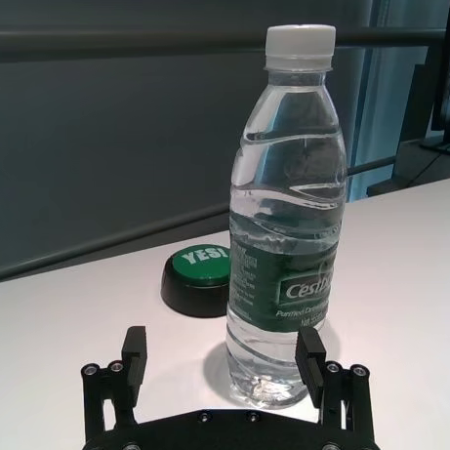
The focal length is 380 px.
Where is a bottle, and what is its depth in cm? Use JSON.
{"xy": [288, 180], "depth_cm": 18.9}
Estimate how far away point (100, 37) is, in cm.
58.5
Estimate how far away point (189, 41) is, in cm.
66.6
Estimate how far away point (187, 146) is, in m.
0.92
